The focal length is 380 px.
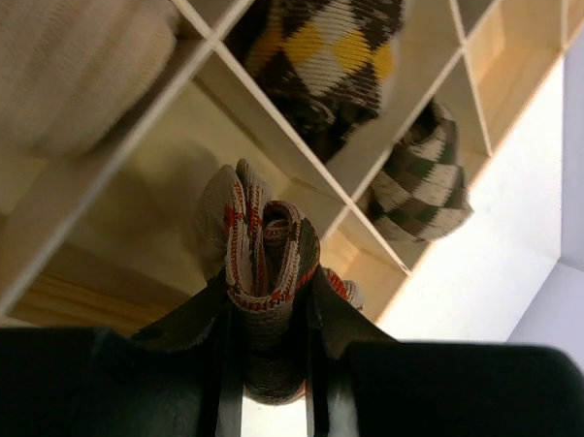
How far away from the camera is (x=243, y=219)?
0.122m

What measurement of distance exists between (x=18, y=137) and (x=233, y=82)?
72mm

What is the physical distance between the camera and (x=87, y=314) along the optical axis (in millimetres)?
153

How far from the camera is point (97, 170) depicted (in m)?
0.119

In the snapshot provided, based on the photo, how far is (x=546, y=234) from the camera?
0.680 metres

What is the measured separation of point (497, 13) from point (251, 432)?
395mm

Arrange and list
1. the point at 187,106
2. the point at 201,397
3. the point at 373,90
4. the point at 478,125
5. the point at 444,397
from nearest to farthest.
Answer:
the point at 444,397
the point at 201,397
the point at 373,90
the point at 187,106
the point at 478,125

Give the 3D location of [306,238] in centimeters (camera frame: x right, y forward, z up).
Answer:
(0.5, 12.5, -0.7)

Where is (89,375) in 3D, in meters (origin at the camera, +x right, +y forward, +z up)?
(-0.021, 0.039, -0.016)

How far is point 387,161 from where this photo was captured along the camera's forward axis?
207 millimetres

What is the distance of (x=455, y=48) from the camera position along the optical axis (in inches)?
8.13

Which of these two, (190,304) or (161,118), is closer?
(190,304)

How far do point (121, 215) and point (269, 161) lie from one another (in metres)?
0.083

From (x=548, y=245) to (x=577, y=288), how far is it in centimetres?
21.6

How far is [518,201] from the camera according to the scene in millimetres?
513

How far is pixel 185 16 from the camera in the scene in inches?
4.50

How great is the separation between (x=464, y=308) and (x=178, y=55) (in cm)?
54.2

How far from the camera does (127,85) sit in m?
0.097

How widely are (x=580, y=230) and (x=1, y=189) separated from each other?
34.02 inches

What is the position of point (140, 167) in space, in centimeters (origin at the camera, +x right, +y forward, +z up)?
(-6.8, 16.9, 2.3)

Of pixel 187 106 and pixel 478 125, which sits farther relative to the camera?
pixel 478 125

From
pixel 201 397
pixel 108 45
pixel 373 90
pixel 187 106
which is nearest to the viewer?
pixel 201 397
